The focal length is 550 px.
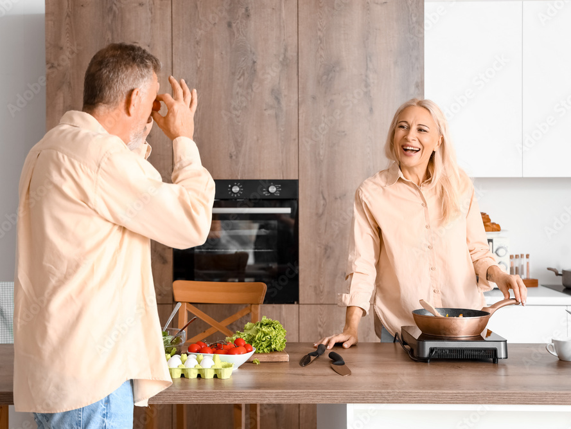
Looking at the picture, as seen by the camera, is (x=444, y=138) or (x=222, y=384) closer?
(x=222, y=384)

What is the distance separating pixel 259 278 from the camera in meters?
3.02

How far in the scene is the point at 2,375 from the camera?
1513 millimetres

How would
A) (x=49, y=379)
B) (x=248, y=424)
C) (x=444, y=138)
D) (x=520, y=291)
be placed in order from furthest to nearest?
1. (x=248, y=424)
2. (x=444, y=138)
3. (x=520, y=291)
4. (x=49, y=379)

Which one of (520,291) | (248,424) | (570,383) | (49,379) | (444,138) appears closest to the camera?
(49,379)

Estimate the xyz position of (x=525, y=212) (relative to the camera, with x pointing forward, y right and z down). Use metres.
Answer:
(3.67, 1.61, -0.01)

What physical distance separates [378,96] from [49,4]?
6.06ft

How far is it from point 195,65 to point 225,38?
0.71ft

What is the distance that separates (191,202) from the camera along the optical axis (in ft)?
3.85

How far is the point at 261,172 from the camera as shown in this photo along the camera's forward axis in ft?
9.83

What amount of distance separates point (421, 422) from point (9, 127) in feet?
10.2

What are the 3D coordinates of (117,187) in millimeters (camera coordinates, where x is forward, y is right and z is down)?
(1096, -331, -53)

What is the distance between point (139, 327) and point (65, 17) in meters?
2.42

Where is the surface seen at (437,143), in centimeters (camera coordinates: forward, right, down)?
(208, 58, -27)

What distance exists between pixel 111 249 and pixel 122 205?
9 cm

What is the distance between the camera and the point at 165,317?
3001 millimetres

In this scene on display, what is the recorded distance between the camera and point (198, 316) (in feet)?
7.76

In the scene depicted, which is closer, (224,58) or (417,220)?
(417,220)

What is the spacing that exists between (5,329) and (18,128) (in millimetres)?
1479

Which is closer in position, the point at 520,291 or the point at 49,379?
the point at 49,379

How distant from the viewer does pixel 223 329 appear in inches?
93.3

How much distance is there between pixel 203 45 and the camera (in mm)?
2989

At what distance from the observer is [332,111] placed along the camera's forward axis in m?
2.97
